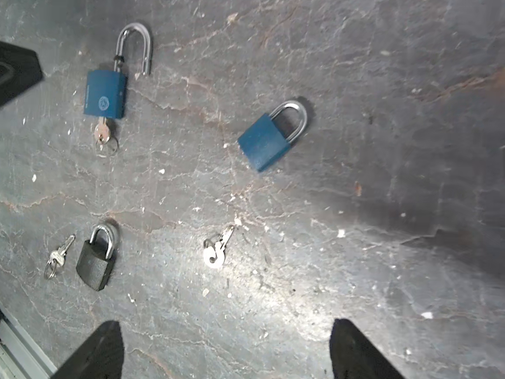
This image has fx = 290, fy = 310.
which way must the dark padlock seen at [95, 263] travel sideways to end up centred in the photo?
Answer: Right.
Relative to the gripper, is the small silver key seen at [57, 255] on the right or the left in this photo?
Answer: Left.
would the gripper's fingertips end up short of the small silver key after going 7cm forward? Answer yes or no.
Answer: Yes.
